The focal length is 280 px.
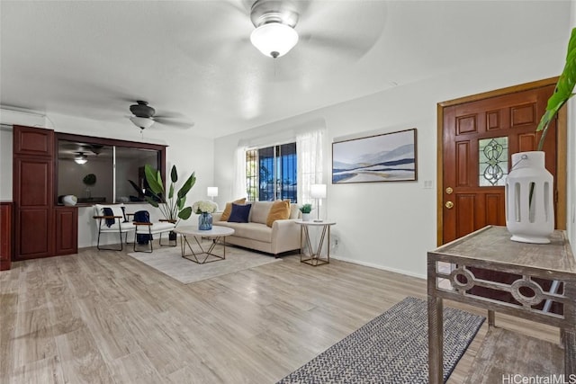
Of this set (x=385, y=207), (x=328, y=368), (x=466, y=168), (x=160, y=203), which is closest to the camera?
(x=328, y=368)

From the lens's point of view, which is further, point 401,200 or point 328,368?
point 401,200

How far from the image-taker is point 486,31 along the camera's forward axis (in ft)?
7.89

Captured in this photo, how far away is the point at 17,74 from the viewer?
3229 millimetres

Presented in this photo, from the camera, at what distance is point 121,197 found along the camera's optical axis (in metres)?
5.80

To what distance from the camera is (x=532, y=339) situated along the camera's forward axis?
4.12ft

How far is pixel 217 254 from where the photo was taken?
4742 mm

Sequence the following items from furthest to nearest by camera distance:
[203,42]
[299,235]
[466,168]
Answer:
[299,235] > [466,168] > [203,42]

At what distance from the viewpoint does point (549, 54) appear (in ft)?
8.63

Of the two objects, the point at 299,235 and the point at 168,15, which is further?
the point at 299,235

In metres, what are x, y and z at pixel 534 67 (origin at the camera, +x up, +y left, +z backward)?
(1.21, -2.40, -2.71)

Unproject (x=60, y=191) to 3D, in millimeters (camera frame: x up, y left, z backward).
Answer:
(16, 4164, -5090)

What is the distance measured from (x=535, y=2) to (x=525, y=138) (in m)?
1.23

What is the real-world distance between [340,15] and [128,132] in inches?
208

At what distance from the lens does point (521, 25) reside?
233cm

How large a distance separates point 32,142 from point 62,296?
116 inches

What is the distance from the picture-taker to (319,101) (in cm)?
431

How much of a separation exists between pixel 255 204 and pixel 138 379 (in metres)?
4.12

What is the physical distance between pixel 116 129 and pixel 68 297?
395 cm

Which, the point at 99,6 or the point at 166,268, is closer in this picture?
the point at 99,6

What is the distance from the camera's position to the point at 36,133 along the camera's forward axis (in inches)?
173

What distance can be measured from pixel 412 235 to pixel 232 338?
8.34 ft

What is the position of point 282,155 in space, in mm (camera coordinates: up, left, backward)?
(740, 117, -5574)
